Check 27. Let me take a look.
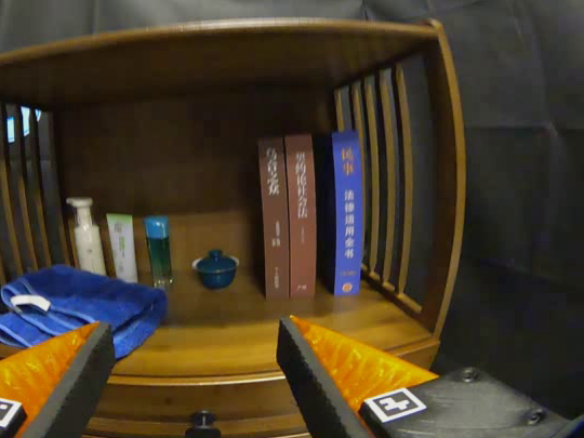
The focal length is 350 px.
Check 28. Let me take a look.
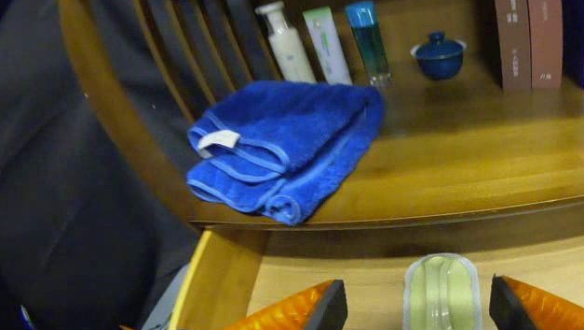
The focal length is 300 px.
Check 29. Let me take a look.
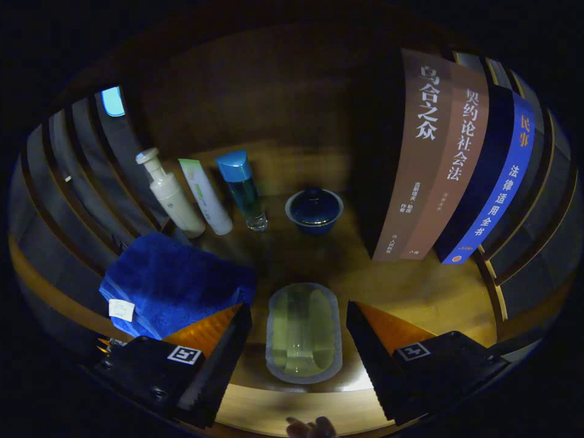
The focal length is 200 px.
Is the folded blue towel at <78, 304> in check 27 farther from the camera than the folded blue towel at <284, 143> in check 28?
Yes

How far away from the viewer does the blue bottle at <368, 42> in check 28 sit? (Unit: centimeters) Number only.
36.1

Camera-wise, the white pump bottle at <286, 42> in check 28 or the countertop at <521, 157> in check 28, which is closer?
countertop

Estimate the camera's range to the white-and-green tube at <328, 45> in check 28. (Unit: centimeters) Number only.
38.5

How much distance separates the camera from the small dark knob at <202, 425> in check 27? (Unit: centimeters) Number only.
31.8

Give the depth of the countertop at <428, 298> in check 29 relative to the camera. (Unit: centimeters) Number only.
17.5

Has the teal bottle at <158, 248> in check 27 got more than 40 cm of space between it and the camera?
Yes

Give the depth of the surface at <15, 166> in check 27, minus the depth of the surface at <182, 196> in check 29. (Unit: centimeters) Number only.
13.2

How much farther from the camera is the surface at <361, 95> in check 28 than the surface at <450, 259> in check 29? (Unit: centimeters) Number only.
9.8

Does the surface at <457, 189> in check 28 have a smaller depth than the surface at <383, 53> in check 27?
Yes

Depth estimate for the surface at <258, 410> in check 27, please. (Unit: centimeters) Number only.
34.0

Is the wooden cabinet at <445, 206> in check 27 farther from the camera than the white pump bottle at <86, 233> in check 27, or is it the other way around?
white pump bottle

